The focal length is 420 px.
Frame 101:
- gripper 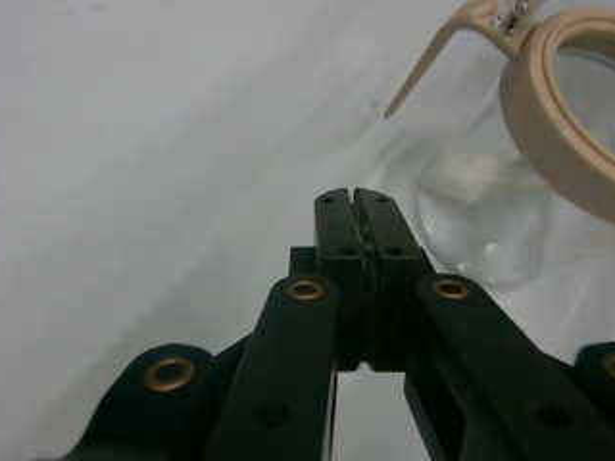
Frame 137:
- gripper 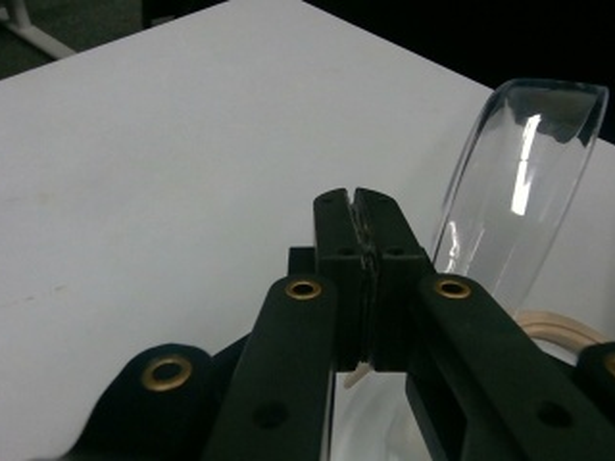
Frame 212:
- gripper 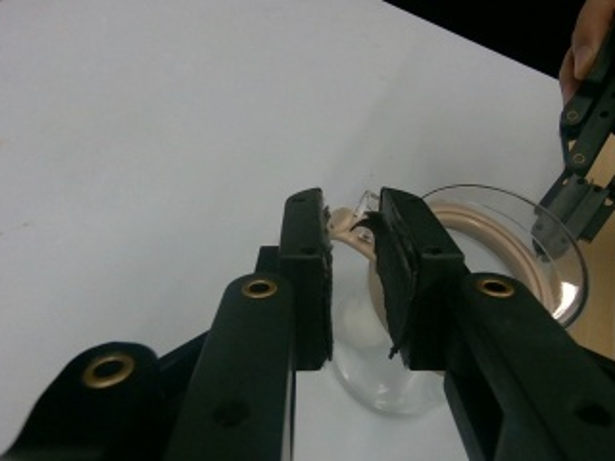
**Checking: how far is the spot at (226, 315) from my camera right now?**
6.9 centimeters

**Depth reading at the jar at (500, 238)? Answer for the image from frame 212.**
19.7 centimeters

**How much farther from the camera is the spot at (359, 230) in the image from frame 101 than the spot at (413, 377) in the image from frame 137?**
2.3 centimeters

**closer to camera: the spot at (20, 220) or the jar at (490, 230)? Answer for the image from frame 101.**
the spot at (20, 220)

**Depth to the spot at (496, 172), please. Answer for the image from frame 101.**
22.0 centimeters

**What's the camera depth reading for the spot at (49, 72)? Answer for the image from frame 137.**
35.1 centimeters

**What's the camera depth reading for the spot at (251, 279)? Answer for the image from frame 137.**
25.6 centimeters

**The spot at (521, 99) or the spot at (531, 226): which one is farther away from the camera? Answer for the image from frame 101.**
the spot at (531, 226)

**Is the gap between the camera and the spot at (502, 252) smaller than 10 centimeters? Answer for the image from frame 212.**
no

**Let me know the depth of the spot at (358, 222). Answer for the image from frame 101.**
11.1 centimeters

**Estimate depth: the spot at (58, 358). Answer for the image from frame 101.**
15.4 centimeters

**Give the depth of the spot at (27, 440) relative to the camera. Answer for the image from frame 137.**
18.1 centimeters

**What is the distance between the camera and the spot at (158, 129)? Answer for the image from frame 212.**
31.5 centimeters

